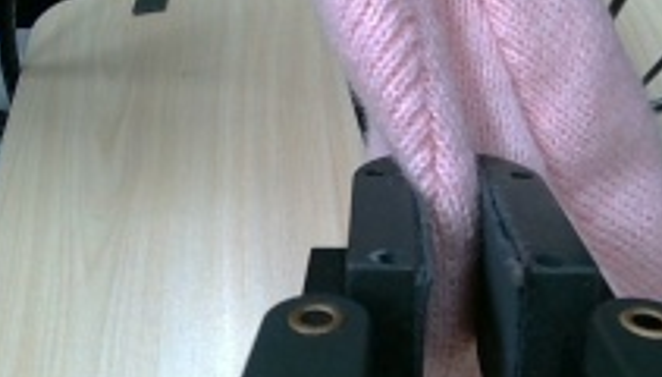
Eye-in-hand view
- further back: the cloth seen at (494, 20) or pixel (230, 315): pixel (230, 315)
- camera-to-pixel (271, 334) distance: 6.8 centimetres
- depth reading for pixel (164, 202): 34.3 centimetres
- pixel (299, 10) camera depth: 39.9 centimetres
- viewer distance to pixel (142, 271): 32.3 centimetres
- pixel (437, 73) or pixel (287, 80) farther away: pixel (287, 80)
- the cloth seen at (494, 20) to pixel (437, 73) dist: 2.9 centimetres
